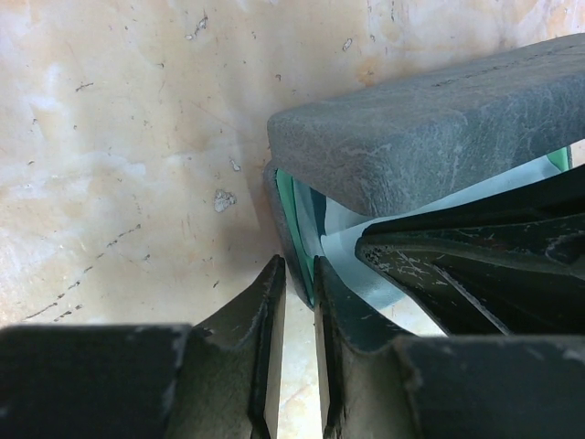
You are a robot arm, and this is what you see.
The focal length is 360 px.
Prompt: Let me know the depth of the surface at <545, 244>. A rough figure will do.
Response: Around 83 mm

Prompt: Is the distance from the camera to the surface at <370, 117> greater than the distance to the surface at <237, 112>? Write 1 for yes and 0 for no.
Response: 0

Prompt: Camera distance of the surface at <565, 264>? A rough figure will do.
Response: Around 76 mm

